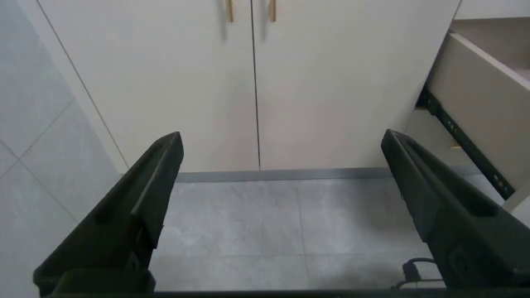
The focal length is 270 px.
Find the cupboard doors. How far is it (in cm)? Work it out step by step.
Position in the image: (331, 83)
Edges: (256, 84), (422, 84)
Apparent size = 422 - 256 = 166 px
True size ≈ 41.5 cm
Depth = focal length × true size / apparent size = 270 × 41.5 / 166 = 67.5 cm
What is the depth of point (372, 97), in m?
0.69
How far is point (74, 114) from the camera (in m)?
0.66
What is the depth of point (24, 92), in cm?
52.2
